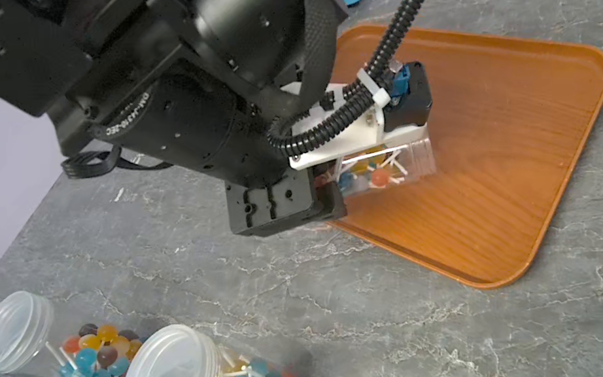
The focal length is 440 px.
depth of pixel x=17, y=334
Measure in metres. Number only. 0.355
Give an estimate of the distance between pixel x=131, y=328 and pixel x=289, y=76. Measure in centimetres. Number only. 37.8
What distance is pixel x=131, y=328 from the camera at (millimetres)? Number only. 479
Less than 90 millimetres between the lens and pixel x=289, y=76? no
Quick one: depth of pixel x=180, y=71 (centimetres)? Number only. 19.7
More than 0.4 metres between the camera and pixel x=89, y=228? yes
